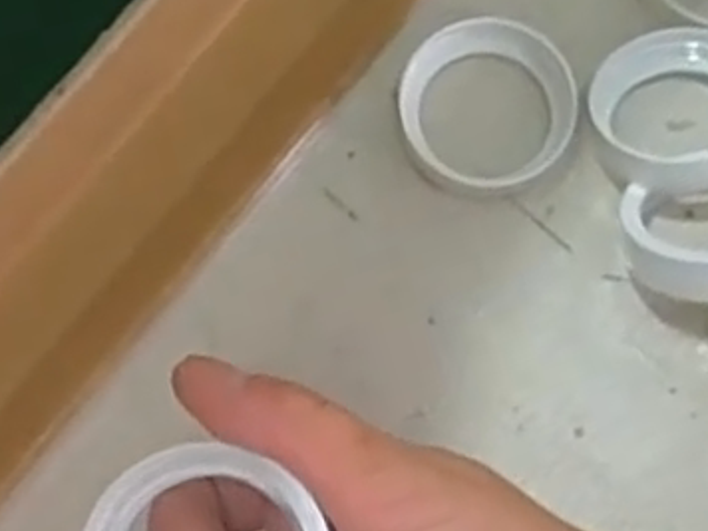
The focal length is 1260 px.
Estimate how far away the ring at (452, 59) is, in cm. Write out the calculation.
Opposite edges: (396, 107), (580, 107)
Actual size ≈ 5.7 cm
Size in pixels = 580 - 396 = 184 px
Distance = focal length · actual size / size in pixels = 1260 · 5.7 / 184 = 39.0 cm
